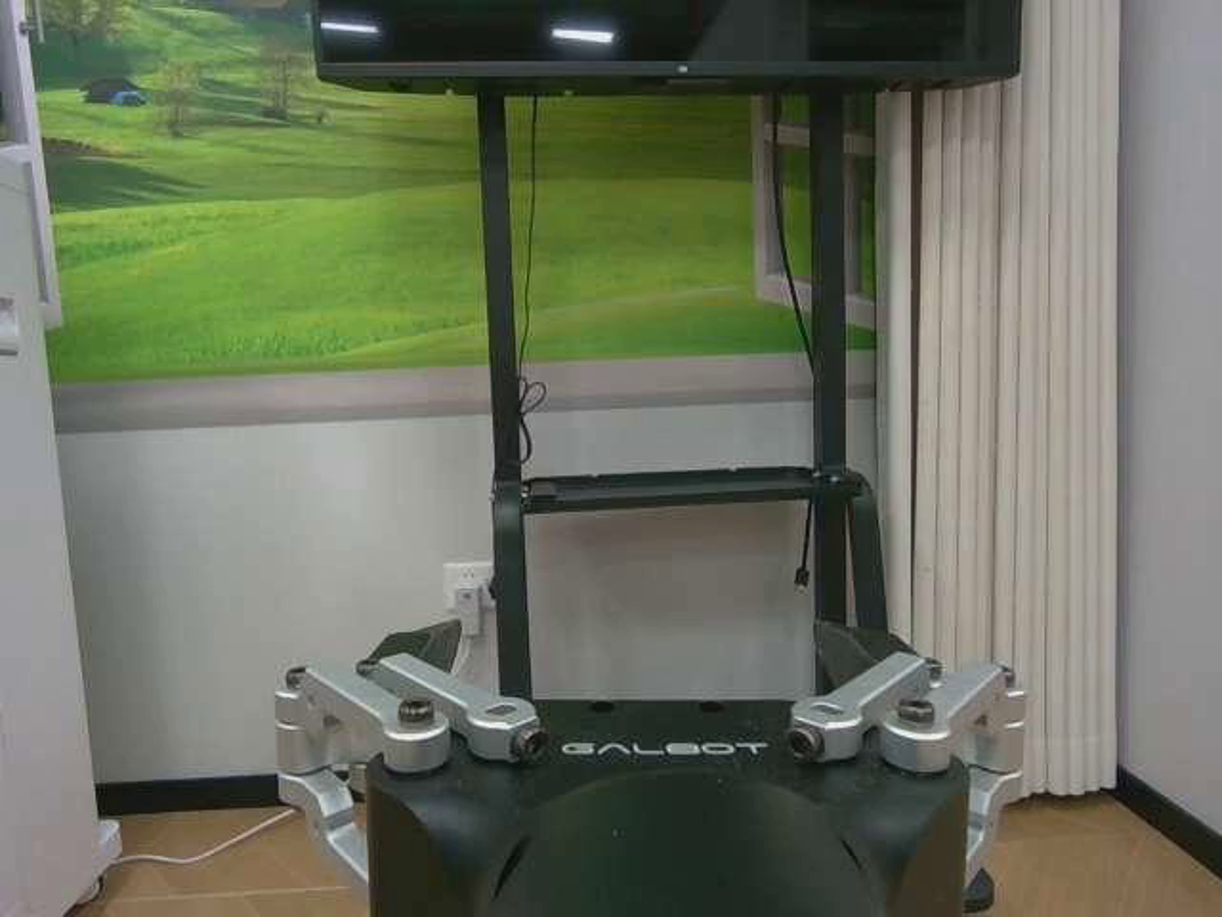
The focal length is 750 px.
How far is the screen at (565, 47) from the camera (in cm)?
103.1
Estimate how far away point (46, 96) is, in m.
1.202
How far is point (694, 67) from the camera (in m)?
1.020
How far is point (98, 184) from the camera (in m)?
1.221
